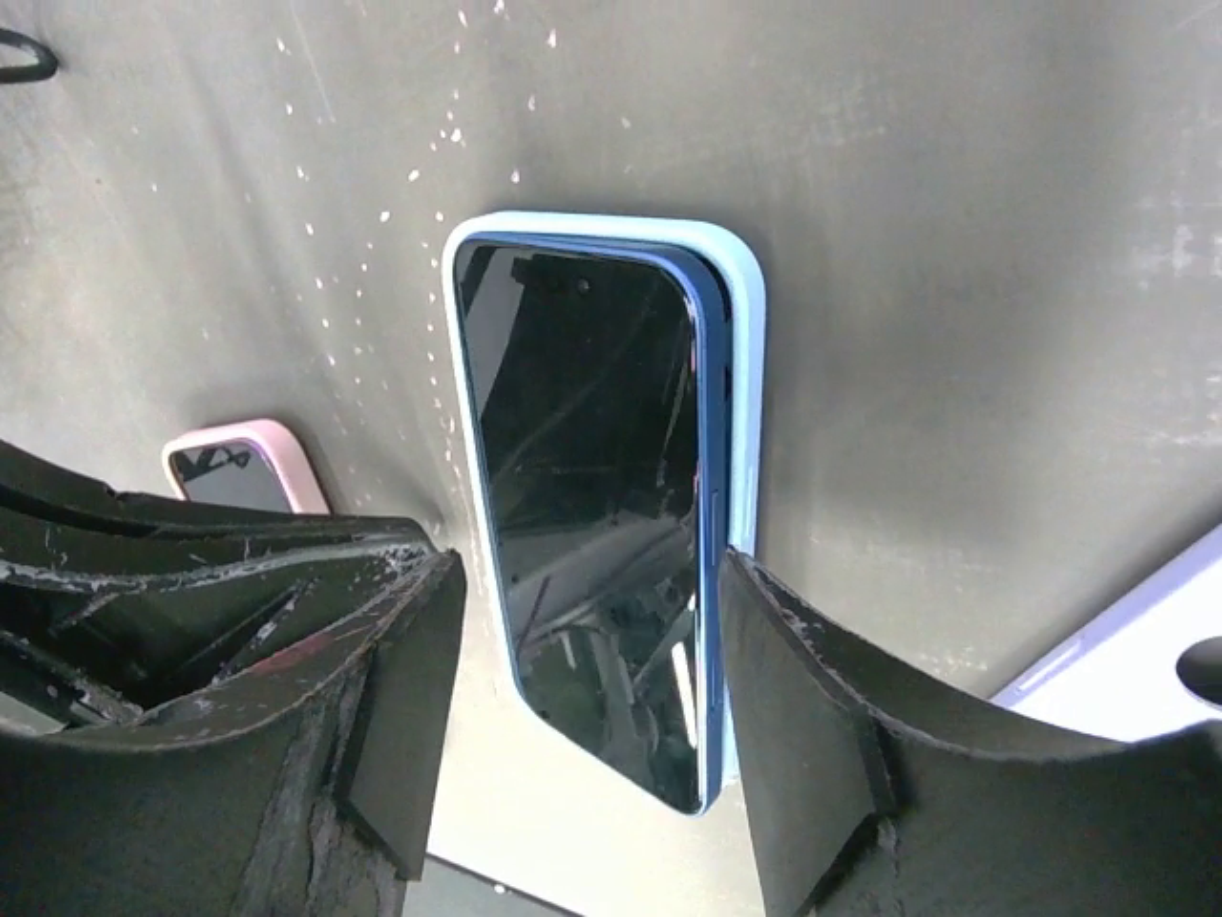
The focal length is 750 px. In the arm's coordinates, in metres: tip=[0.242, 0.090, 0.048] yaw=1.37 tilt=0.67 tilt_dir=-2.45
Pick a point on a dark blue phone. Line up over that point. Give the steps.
Dark blue phone: pixel (596, 339)
Where the gripper would land: (639, 523)
Offset right in the picture ≈ -0.013 m
Offset up in the picture ≈ 0.039 m
Picture right, in the arm's axes = (cos(yaw), sin(yaw)) = (cos(1.37), sin(1.37)) = (0.199, 0.980)
Picture up, in the arm's axes = (-sin(yaw), cos(yaw)) = (-0.980, 0.199)
Move = offset right × picture right + offset up × picture up = -0.013 × (0.199, 0.980) + 0.039 × (-0.980, 0.199) = (-0.041, -0.005) m
New position = tip + move = (0.242, 0.090) + (-0.041, -0.005) = (0.201, 0.085) m
Distance to move = √((-0.041)² + (-0.005)²) = 0.041 m
Lined up already (within 0.02 m)? 0.041 ≥ 0.02, so no
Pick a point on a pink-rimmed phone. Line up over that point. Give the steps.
Pink-rimmed phone: pixel (252, 467)
Where the gripper would land: (639, 523)
Offset right in the picture ≈ -0.154 m
Offset up in the picture ≈ -0.031 m (measured in the arm's xy plane; from this camera angle, the point appears above the landing spot)
Picture right, in the arm's axes = (cos(yaw), sin(yaw)) = (cos(1.37), sin(1.37)) = (0.199, 0.980)
Picture up, in the arm's axes = (-sin(yaw), cos(yaw)) = (-0.980, 0.199)
Move = offset right × picture right + offset up × picture up = -0.154 × (0.199, 0.980) + (-0.031) × (-0.980, 0.199) = (0.000, -0.157) m
New position = tip + move = (0.242, 0.090) + (0.000, -0.157) = (0.242, -0.067) m
Distance to move = √(0.000² + (-0.157)²) = 0.157 m
Lined up already (within 0.02 m)? 0.157 ≥ 0.02, so no
